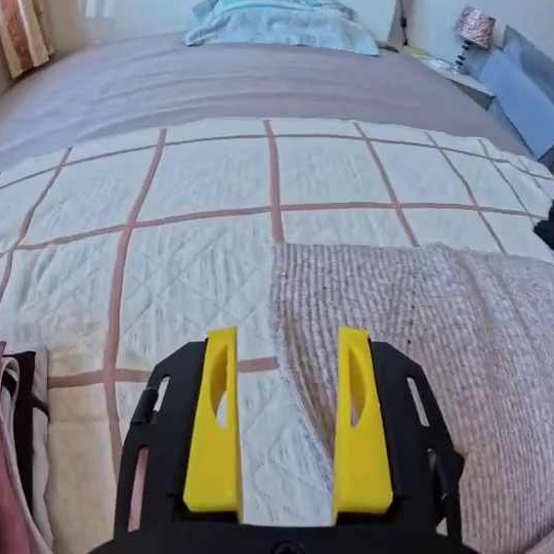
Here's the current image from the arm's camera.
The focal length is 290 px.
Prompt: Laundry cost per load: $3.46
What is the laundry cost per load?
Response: The laundry cost is $3.46 per load.

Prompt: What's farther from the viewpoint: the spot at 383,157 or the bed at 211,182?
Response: That's the spot at 383,157.

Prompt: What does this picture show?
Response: A gripper with two yellow fingers is held over a bed with a white and pinkish-brown checked cover, with a ribbed knit item lying on it and a lamp in the background.

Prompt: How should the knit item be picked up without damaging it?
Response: Pinch a thick fold of the fabric gently and lift slowly so the knit doesn't snag or stretch.

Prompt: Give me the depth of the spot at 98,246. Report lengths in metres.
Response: I'd estimate 0.337 m.

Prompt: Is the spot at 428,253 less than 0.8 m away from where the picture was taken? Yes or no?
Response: Yes.

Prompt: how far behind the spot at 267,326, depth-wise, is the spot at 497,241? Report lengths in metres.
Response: Roughly 0.138 m.

